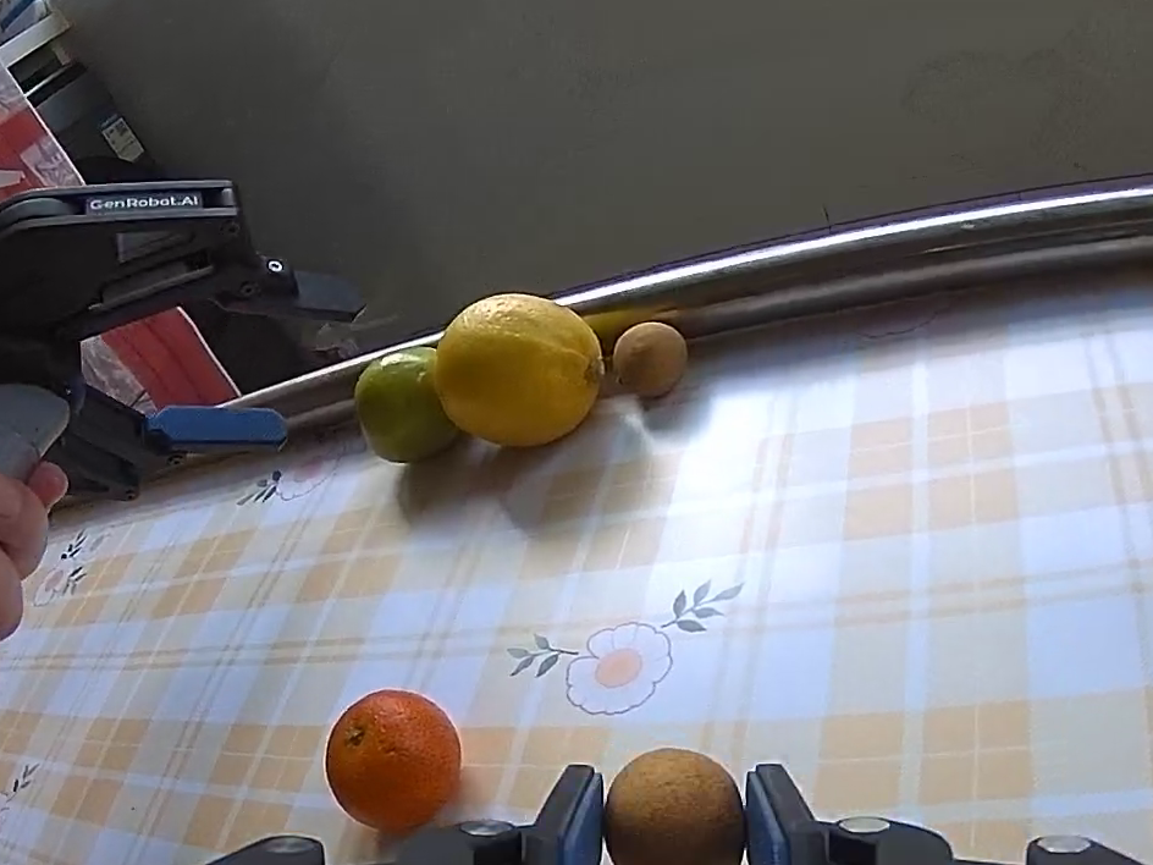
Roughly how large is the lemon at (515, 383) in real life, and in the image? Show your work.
Actual span ≈ 5.4 cm
Opposite edges: (504, 444), (532, 295)
Span in the image = √((532 − 504)² + (444 − 295)²) = 152 px
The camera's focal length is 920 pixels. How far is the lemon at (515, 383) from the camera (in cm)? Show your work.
Depth = focal length × actual span ÷ span in the image = 920 × 5.4 ÷ 152 = 32.7 cm
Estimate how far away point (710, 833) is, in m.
0.122
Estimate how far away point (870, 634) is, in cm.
22.3
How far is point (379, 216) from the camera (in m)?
1.474
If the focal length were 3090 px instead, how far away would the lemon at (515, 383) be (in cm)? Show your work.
Depth = focal length × actual span ÷ span in the image = 3090 × 5.4 ÷ 152 = 109.8 cm
